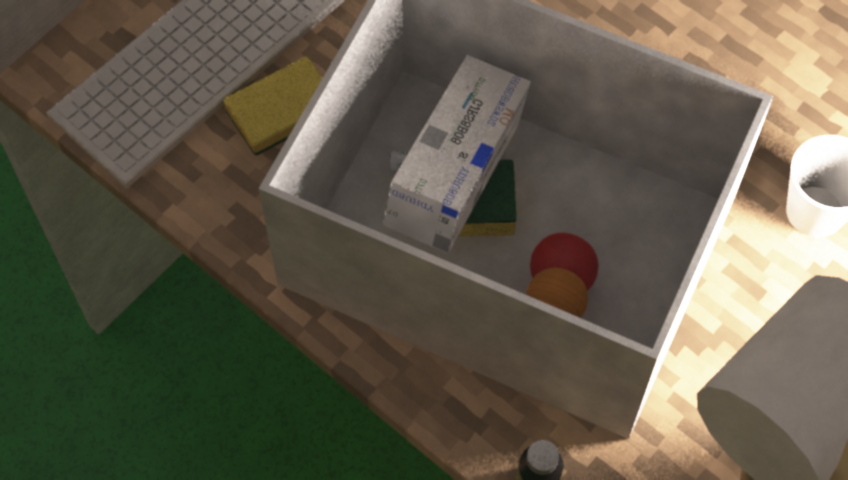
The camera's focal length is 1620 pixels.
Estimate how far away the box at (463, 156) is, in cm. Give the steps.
Actual span ≈ 8.7 cm
Edges: (420, 133), (492, 172)
Span in pixels = √((492 - 420)² + (172 - 133)²) = 82 px
Depth = focal length · actual span / span in pixels = 1620 · 8.7 / 82 = 171.9 cm
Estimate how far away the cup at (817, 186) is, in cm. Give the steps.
Actual span ≈ 10.7 cm
Edges: (817, 137), (817, 236)
Span in pixels = 236 - 137 = 99 px
Depth = focal length · actual span / span in pixels = 1620 · 10.7 / 99 = 175.1 cm
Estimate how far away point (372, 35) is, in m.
1.642
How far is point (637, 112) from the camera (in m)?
1.677
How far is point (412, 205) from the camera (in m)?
1.592
